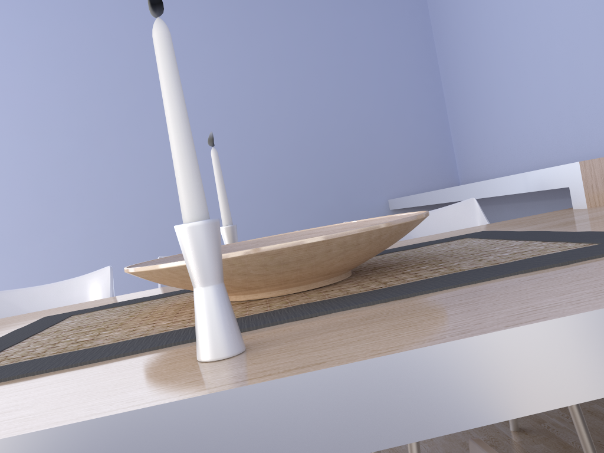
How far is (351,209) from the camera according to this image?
3128mm

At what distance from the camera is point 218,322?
46cm

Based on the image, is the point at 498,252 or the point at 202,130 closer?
the point at 498,252

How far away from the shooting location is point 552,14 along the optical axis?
80.6 inches

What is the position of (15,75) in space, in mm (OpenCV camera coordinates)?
(-1605, -848, 2932)

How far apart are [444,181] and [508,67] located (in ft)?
2.95

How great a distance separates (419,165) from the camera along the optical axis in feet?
10.4

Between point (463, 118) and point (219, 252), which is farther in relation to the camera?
point (463, 118)

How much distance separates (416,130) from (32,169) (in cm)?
224

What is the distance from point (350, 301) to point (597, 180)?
1.03 m

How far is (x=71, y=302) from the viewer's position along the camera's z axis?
1.58 metres

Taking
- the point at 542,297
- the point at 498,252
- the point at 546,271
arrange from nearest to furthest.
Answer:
the point at 542,297 < the point at 546,271 < the point at 498,252

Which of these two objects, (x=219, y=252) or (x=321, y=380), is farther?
(x=219, y=252)

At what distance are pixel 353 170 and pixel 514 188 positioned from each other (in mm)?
1515

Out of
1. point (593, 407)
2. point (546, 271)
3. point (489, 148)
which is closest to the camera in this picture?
point (546, 271)

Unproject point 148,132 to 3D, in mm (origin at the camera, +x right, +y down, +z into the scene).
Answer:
(-883, -541, 3007)

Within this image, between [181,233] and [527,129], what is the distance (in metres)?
2.26

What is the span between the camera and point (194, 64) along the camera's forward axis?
119 inches

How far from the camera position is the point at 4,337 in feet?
2.86

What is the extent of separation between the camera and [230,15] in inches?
120

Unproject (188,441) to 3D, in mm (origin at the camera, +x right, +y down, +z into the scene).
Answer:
(-79, 150, 365)

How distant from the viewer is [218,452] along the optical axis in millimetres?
368

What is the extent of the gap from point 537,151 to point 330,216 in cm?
121
